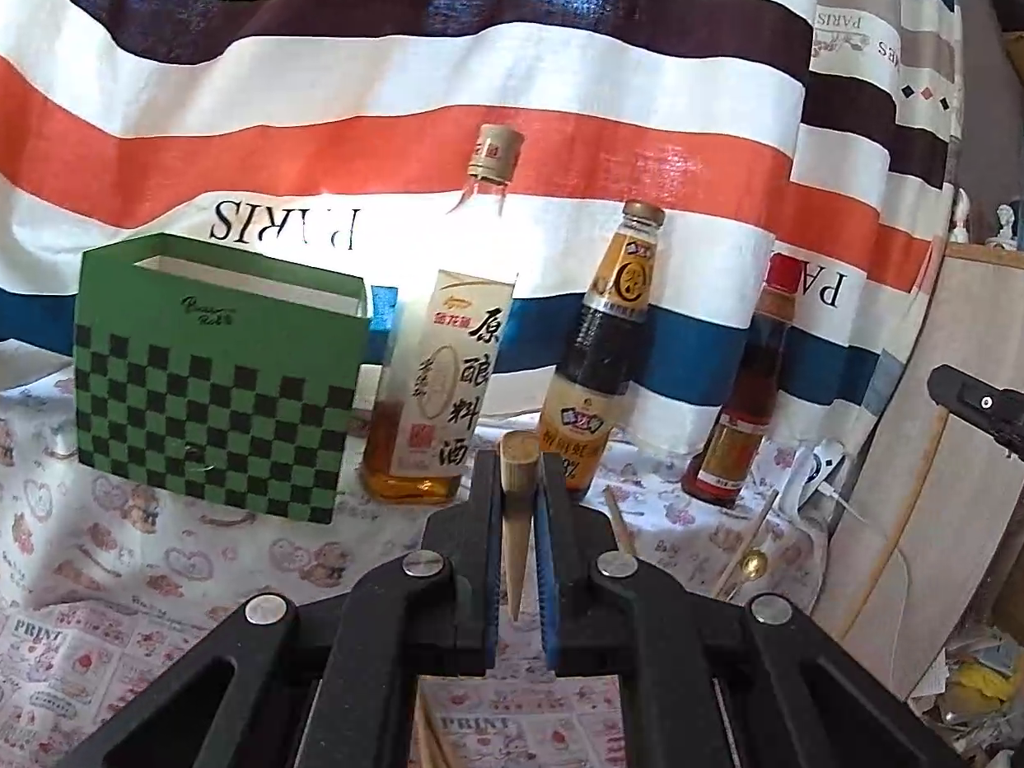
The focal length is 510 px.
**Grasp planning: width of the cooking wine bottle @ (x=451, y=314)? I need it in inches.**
~2.7 inches

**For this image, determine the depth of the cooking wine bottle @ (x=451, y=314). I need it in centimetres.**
~30.0 centimetres

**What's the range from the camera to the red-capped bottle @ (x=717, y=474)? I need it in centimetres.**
~44.7 centimetres

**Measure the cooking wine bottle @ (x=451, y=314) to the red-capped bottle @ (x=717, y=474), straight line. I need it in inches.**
~12.3 inches

